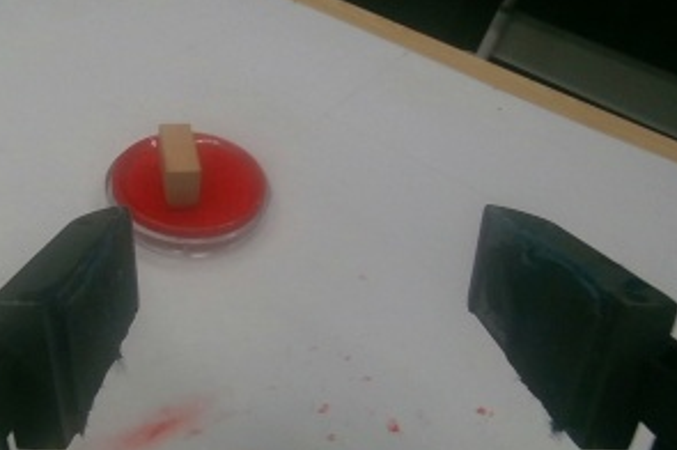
Input: Need to know how long the small tan wooden block is before moving on. Use cm.
Output: 3.8 cm.
Input: How wide do my fingers need to spread to hold the small tan wooden block in cm?
Output: 1.6 cm.
Input: What is the depth value of the small tan wooden block in cm?
Output: 22.9 cm.
